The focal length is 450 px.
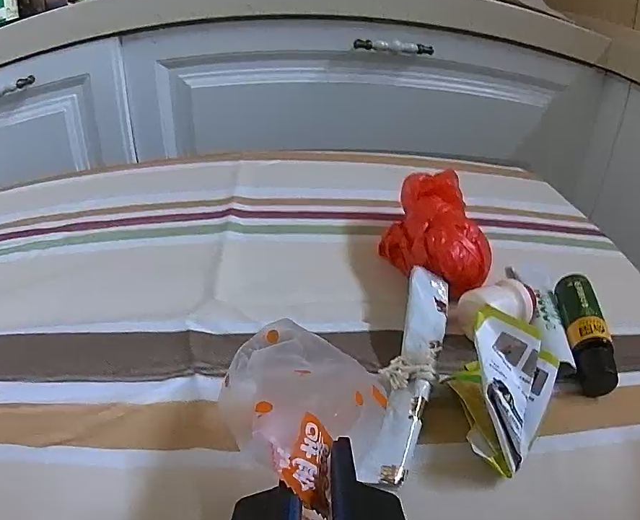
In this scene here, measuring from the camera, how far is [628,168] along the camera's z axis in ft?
2.063

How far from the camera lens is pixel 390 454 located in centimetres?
14.1

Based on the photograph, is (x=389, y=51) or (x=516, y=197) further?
(x=389, y=51)

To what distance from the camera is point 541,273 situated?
0.817ft

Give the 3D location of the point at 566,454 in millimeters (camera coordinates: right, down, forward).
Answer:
(101, 73, 146)

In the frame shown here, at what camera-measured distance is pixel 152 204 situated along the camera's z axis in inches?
12.20

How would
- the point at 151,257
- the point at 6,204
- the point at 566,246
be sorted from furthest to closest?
the point at 6,204 > the point at 566,246 > the point at 151,257

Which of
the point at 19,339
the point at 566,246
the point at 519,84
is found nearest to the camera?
the point at 19,339

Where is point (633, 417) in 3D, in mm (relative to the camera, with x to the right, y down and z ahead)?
(149, 65, 160)

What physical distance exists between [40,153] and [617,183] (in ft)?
3.188

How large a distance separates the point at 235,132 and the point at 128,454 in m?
0.590

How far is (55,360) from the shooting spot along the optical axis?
0.178 meters

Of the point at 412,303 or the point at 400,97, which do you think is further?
the point at 400,97

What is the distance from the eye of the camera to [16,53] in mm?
498

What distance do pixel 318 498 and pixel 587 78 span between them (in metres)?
0.828

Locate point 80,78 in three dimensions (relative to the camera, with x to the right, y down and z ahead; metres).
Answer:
(-0.346, -0.288, 0.552)

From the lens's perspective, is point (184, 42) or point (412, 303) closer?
point (412, 303)

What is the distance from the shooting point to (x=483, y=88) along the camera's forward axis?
65.8 cm

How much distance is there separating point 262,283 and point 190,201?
117 mm

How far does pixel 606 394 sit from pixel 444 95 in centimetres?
59.6

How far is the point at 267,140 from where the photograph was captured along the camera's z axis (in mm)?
675

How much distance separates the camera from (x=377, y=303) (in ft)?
0.721

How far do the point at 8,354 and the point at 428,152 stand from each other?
0.676 metres
